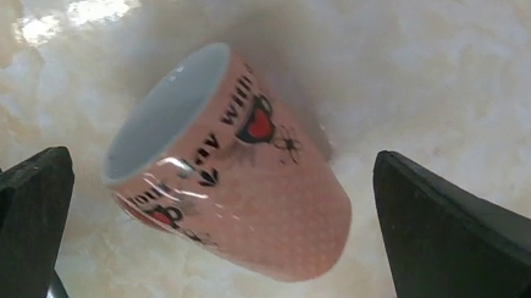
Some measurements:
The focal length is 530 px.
Estimate the tipped pink mug's real width, not how big it looks in the image. Use inches.
I'd estimate 2.3 inches.

Tell me the distance from the viewpoint to the tipped pink mug. Use inches.
Looks like 6.8 inches.

Let me know the length of the tipped pink mug. Use inches.
I'd say 3.8 inches.

